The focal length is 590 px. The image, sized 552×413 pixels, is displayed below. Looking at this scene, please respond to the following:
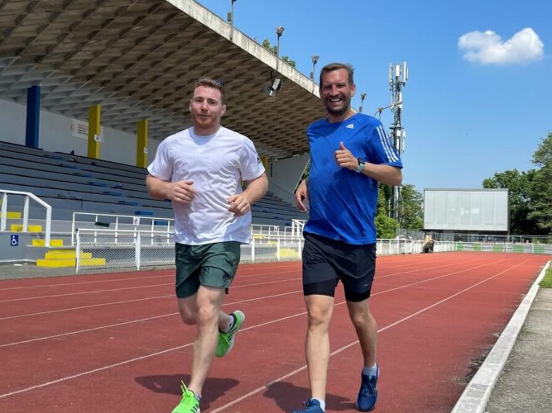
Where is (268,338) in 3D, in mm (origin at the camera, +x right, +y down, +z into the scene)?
(-80, 1406, 6281)

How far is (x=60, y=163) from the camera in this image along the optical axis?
2956 cm

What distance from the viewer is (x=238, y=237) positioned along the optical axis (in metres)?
3.58

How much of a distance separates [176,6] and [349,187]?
2213cm

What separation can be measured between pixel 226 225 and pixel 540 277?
54.9 ft

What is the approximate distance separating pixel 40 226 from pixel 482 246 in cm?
5588

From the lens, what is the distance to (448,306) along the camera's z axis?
1025 centimetres

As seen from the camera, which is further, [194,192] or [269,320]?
[269,320]

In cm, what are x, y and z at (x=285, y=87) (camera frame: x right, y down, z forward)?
(61, -735, 3626)

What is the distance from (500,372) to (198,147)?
9.92 feet

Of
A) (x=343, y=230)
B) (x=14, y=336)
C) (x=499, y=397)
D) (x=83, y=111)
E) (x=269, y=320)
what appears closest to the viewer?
(x=343, y=230)

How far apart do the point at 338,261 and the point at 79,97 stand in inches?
1346

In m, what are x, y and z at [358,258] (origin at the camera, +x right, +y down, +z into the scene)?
(0.48, 0.30, 3.42)

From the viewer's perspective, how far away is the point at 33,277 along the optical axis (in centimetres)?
1326

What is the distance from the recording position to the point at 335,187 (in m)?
3.42

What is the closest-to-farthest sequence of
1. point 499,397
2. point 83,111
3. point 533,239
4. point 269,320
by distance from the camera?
1. point 499,397
2. point 269,320
3. point 83,111
4. point 533,239

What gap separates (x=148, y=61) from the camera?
3021 cm

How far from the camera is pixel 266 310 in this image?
8694mm

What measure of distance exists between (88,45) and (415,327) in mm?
24140

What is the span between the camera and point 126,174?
34764 millimetres

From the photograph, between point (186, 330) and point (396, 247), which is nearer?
point (186, 330)

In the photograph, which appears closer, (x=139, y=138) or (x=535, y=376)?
(x=535, y=376)

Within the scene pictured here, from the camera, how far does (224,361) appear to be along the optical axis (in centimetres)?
506
